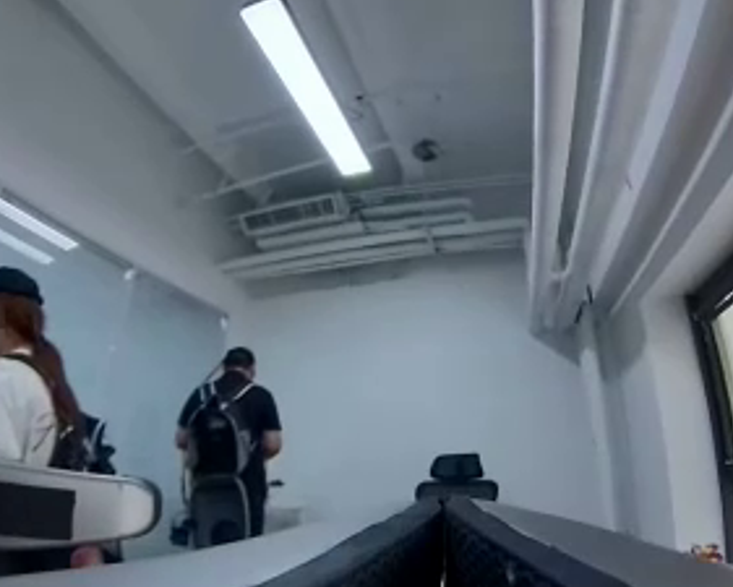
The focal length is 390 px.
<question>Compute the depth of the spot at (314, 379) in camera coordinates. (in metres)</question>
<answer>3.427</answer>
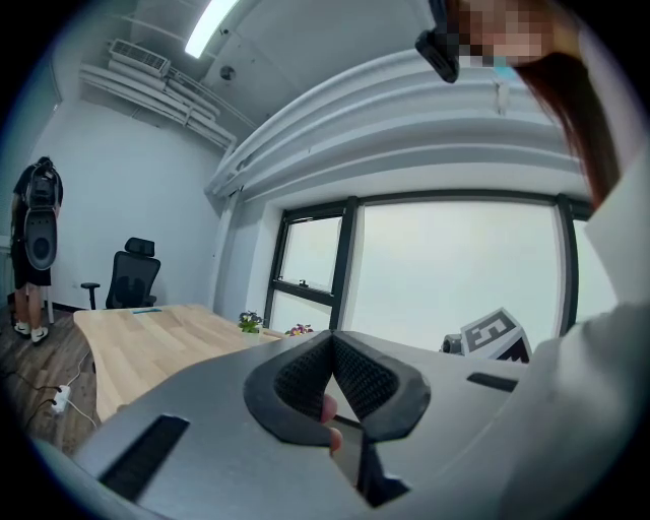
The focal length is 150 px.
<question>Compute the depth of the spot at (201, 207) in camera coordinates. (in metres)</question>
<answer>1.842</answer>
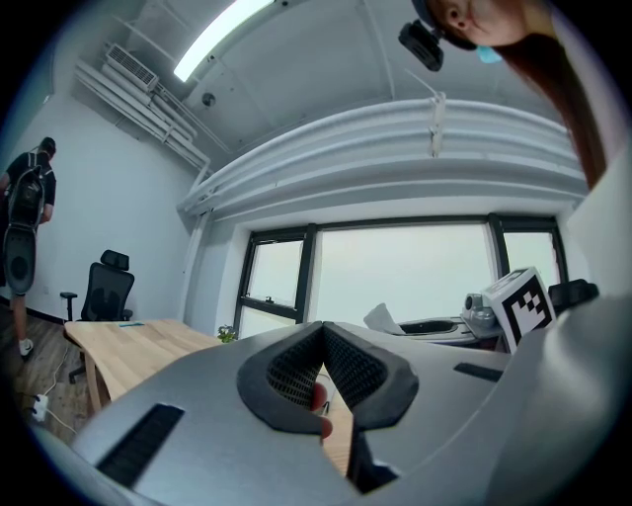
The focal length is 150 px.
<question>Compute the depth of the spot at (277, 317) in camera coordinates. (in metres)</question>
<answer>1.432</answer>
